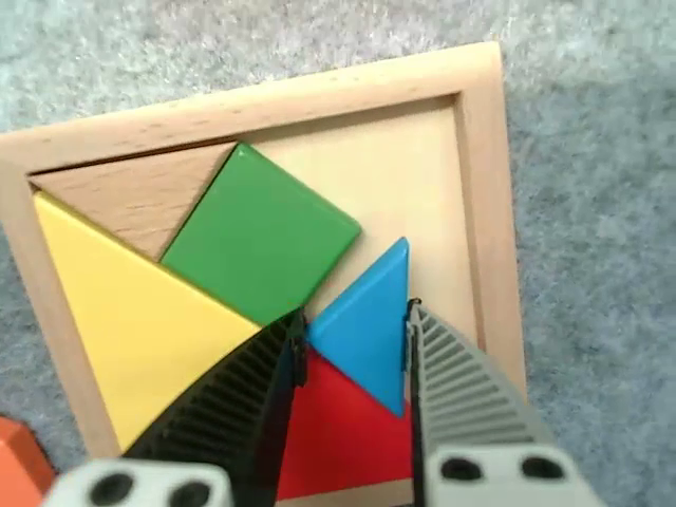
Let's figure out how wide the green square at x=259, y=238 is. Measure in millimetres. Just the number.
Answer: 35
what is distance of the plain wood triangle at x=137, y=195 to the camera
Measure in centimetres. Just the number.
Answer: 11.2
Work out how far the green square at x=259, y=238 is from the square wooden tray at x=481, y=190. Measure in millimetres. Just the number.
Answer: 55
